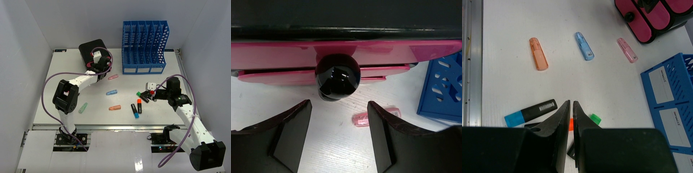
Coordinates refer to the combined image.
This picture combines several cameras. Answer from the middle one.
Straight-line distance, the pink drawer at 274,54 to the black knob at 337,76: 3.9 centimetres.
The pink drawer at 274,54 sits 8.2 centimetres from the camera.
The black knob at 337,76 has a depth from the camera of 8.5 centimetres.
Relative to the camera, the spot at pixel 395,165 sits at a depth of 7.4 centimetres.
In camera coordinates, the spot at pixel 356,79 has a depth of 9.0 centimetres.
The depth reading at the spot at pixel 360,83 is 25.3 centimetres.
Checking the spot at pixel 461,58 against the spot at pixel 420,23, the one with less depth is the spot at pixel 420,23.
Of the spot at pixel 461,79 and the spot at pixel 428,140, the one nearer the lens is the spot at pixel 428,140.
